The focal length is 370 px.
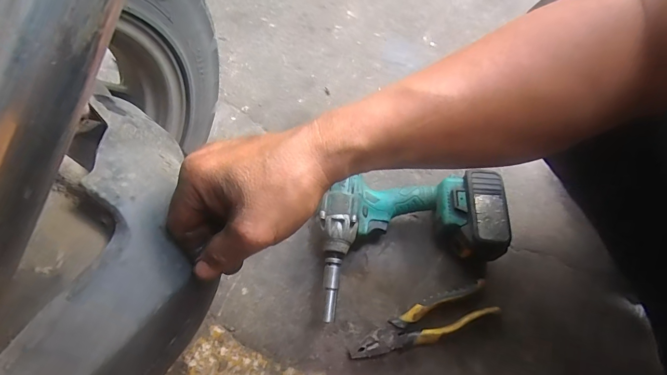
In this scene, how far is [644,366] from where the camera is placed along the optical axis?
472 millimetres

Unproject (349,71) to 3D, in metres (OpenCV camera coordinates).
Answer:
(0.028, -0.204, 0.659)

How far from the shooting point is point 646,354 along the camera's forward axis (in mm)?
478

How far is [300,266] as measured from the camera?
507mm

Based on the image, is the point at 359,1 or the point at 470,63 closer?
the point at 470,63

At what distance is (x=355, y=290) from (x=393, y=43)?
455 millimetres

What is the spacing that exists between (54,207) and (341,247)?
1.010 ft

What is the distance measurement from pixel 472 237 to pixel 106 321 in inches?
15.47

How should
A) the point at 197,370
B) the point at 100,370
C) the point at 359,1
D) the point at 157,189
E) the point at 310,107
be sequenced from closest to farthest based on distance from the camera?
the point at 100,370 < the point at 157,189 < the point at 197,370 < the point at 310,107 < the point at 359,1

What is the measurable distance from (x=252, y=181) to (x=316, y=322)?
322 millimetres

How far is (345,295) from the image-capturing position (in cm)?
49.6

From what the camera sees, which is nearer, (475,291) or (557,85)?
(557,85)

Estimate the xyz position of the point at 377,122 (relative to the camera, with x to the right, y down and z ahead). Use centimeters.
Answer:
(2.7, -4.0, 22.9)

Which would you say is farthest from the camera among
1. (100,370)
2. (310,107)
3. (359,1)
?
(359,1)

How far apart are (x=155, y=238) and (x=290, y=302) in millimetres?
288

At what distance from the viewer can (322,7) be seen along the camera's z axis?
0.724 meters

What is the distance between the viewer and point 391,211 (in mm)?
498

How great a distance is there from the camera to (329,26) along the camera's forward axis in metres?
0.698

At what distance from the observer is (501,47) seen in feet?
0.760

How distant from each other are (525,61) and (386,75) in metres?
0.456

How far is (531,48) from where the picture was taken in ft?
0.739

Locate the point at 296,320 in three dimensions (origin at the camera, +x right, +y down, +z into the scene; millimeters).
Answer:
(-48, 174, 487)
